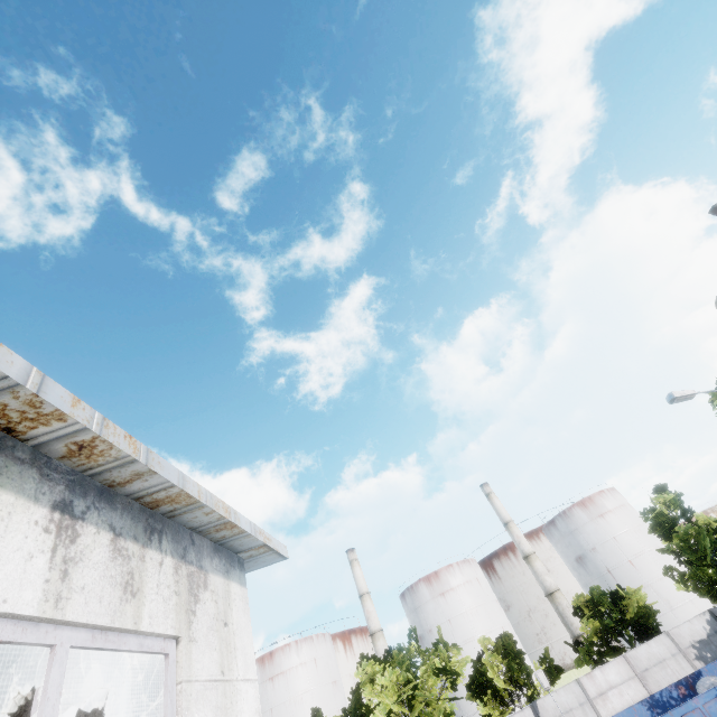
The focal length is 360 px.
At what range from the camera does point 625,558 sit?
155 ft

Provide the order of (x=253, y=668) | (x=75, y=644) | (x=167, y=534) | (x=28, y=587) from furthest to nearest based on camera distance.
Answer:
(x=253, y=668) > (x=167, y=534) > (x=75, y=644) > (x=28, y=587)

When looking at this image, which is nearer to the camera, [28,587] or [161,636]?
[28,587]

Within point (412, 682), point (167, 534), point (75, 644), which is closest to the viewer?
point (75, 644)

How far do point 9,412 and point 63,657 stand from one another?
1505 mm

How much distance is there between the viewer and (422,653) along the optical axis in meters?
26.1

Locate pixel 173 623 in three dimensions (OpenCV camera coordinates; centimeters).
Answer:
(-157, 225, 304)

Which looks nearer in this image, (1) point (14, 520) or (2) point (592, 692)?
(1) point (14, 520)

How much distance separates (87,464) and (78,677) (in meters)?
3.40

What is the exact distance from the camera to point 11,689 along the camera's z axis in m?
4.20

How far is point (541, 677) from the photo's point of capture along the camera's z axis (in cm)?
1986

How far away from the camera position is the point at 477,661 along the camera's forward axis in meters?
24.3

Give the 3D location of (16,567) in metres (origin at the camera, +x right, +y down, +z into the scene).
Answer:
(-1.95, 1.19, 2.05)

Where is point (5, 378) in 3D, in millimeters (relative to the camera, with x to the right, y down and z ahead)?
(-2008, 111, 2037)

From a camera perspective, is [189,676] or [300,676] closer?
[189,676]

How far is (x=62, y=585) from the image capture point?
7.41 ft

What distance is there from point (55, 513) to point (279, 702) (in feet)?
200

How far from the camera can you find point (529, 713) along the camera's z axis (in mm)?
19859

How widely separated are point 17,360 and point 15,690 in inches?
189

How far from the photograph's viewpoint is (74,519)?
2.54 m

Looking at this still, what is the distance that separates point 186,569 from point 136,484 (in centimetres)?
113

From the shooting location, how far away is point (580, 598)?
25.7 m

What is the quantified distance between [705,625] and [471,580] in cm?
3380
